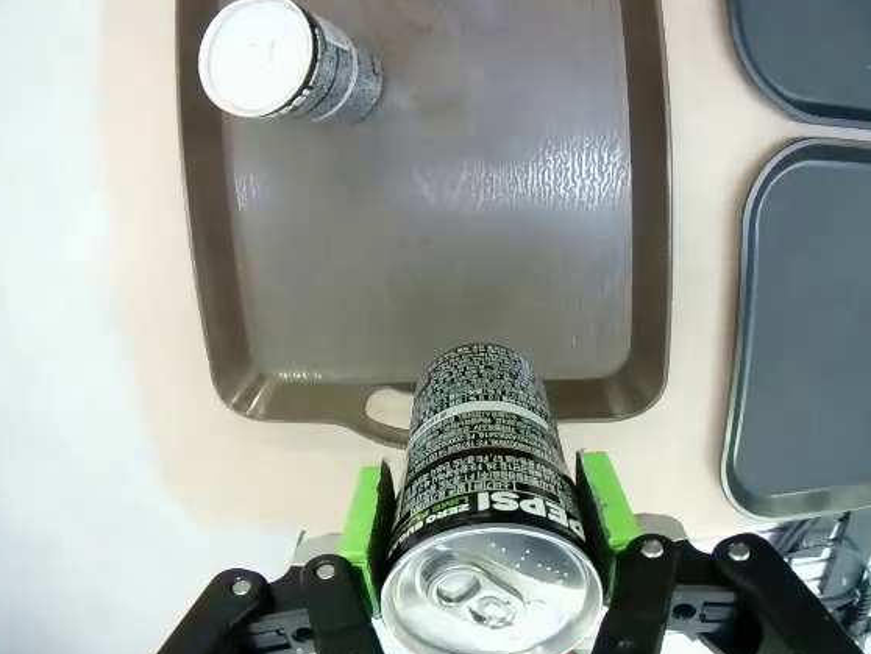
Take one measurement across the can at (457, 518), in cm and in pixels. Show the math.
Real size ≈ 4.3 cm
Endpoints: (390, 537), (572, 486)
Size in pixels = √((572 − 390)² + (537 − 486)²) = 189 px
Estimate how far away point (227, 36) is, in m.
0.19
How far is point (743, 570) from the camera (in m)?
0.09
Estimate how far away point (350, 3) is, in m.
0.29
